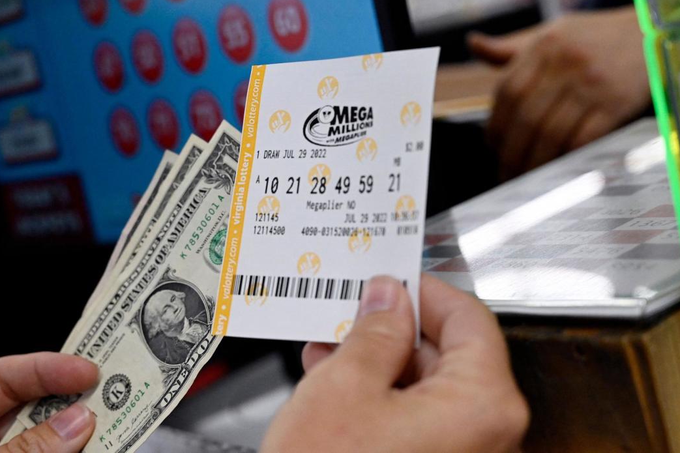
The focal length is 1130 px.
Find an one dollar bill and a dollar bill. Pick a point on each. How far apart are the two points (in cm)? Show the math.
One dollar bill: pixel (156, 311), depth ~ 44.9 cm
Dollar bill: pixel (150, 215), depth ~ 46.2 cm
Gap across the image ~ 3.8 cm
Depth gap = 46.2 - 44.9 = 1.3 cm
Straight-line distance = sqrt(gap across the image**2 + depth gap**2) = sqrt(3.8**2 + 1.3**2) = 4.0 cm
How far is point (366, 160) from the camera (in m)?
0.386
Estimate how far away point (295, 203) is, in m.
0.398
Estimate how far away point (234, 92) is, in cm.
59.0
